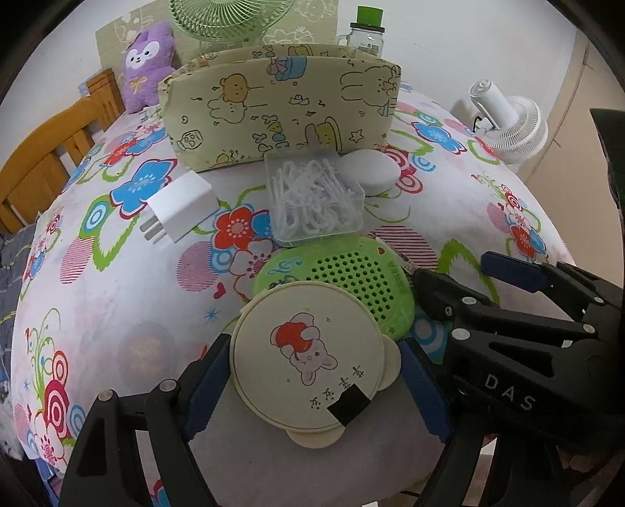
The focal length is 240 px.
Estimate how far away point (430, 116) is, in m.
0.311
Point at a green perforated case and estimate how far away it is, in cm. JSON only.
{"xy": [359, 265], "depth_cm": 14.5}
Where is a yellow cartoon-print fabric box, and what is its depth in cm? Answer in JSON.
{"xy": [231, 106], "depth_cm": 14.5}
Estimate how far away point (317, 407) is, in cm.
9.6
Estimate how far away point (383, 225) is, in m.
0.173
